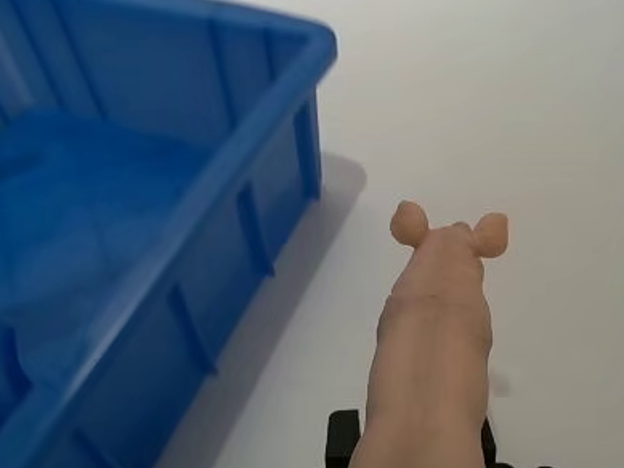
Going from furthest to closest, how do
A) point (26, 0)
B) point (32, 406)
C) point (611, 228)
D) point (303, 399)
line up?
point (26, 0), point (611, 228), point (303, 399), point (32, 406)

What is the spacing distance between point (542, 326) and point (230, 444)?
0.125 metres

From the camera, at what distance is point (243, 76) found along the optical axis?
0.273 m

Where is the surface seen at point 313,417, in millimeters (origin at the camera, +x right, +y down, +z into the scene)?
(1, 64, 218)

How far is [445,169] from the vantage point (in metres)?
0.301

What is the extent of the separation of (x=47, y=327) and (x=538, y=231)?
20.4cm

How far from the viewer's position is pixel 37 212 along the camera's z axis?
11.48 inches

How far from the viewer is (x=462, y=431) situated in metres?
0.133

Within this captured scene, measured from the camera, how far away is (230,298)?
23.3cm

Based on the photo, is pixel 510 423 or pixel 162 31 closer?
pixel 510 423

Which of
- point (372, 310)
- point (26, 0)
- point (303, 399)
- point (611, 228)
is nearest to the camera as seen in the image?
point (303, 399)

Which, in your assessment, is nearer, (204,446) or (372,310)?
(204,446)

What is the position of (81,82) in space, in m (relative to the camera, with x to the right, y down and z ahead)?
(-0.108, -0.071, 0.316)

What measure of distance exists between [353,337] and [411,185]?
8.9cm

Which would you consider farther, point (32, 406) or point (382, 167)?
point (382, 167)

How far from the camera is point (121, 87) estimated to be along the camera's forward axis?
30.8 cm

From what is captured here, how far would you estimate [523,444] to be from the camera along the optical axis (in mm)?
204

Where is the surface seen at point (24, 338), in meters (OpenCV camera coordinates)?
(-0.106, 0.040, 0.247)

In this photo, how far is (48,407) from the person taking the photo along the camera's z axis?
14.8 cm

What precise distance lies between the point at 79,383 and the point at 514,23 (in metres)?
0.337

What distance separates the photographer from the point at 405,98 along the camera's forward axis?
1.118ft

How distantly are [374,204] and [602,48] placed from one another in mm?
186

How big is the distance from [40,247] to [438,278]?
0.620 ft
